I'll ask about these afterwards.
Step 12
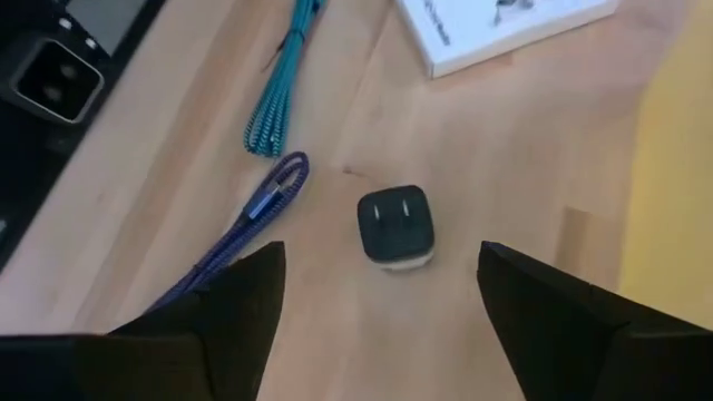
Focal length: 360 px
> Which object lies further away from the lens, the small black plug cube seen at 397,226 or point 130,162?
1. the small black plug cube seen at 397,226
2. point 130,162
2
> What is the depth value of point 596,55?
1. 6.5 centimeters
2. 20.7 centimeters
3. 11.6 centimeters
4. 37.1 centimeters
2
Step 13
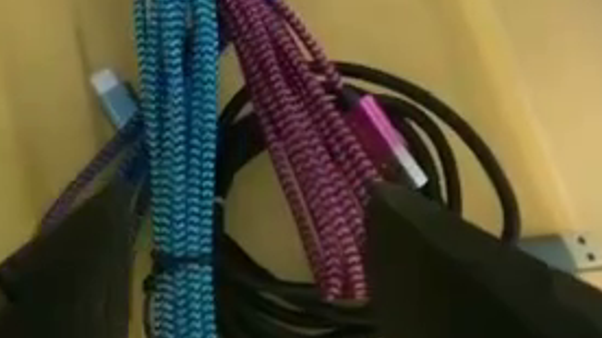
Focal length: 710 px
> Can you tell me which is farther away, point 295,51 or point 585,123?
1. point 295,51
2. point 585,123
2
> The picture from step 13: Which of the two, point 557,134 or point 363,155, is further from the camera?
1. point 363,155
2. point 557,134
2
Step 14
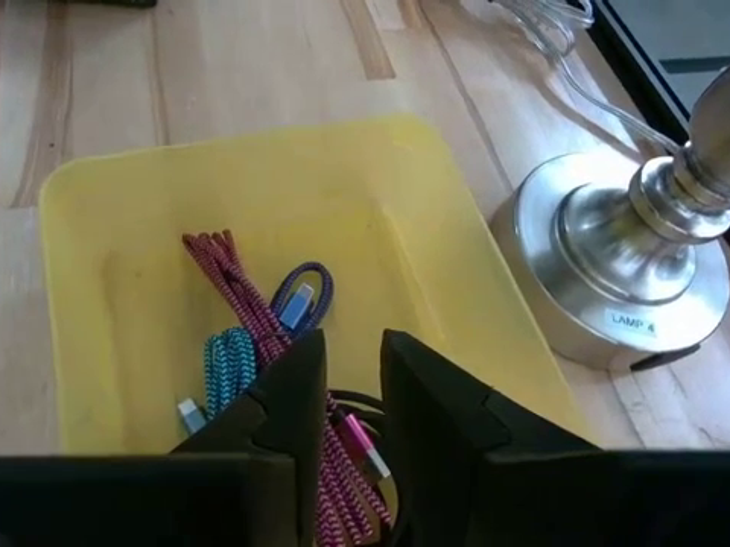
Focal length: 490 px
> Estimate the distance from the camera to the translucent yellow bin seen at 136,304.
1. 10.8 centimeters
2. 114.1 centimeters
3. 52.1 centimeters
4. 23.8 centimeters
4
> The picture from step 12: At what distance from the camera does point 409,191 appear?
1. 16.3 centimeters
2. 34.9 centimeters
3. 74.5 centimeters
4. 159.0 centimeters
1
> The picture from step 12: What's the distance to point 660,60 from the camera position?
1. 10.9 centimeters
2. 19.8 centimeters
2
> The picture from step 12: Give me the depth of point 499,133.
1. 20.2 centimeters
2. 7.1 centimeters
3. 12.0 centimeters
1
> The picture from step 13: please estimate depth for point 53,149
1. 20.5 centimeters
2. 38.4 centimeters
1
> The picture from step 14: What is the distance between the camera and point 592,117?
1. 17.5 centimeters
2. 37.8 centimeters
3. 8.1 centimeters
2
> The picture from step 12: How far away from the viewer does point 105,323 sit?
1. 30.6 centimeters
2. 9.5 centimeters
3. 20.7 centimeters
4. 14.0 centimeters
3
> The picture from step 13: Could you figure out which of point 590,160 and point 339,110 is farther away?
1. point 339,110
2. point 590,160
2
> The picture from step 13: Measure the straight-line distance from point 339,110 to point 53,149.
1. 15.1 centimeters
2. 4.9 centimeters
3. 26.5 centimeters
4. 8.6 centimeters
4
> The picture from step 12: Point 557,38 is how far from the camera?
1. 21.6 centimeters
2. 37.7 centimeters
1
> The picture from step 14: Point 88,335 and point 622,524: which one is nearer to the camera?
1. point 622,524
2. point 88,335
1
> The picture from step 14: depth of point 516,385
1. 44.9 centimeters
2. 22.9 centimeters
2
